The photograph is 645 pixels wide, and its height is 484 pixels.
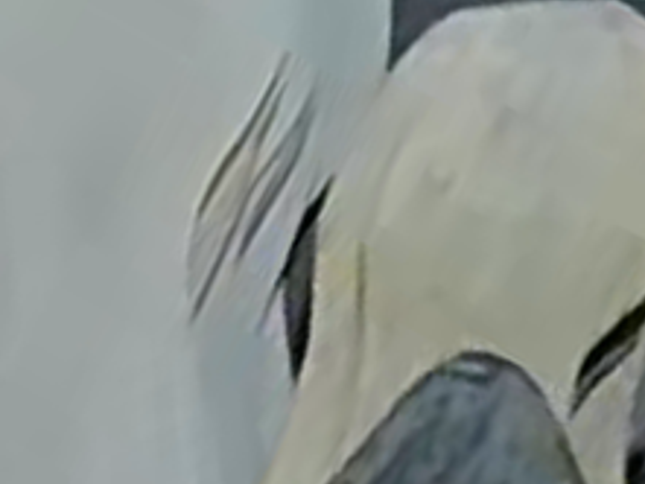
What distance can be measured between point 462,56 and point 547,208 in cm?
5.8

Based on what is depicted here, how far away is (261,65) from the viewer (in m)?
0.548

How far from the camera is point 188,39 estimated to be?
552mm

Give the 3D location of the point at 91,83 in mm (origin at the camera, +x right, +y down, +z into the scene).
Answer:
(-62, -43, 549)

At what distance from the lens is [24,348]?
0.499 m

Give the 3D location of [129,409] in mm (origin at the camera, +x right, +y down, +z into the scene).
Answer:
(-47, 41, 500)

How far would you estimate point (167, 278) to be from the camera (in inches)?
20.46

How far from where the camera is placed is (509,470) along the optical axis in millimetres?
313

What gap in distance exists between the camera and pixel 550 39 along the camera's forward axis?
578 mm

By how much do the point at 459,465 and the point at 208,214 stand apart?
23.9 cm

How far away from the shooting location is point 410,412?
313 millimetres

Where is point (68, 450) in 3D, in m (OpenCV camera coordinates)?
(-0.060, 0.050, 0.485)

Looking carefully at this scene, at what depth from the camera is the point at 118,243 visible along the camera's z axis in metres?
0.517

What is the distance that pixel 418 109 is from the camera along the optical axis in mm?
556
